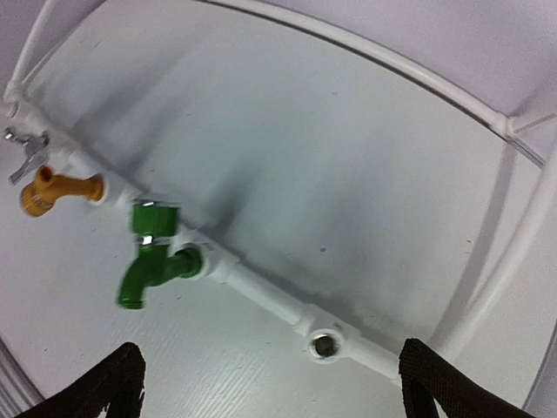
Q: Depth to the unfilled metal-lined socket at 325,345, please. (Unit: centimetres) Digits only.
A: 25.4
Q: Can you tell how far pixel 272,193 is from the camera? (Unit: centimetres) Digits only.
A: 35.9
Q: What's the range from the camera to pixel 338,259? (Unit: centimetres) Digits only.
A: 33.1
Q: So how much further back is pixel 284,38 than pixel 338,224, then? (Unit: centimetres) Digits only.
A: 10.3
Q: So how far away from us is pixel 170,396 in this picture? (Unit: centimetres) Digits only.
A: 28.7
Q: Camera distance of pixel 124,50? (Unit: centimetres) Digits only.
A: 46.7
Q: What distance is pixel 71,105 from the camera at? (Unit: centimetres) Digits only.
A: 43.1
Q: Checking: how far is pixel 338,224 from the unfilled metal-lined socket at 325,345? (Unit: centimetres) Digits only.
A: 14.3
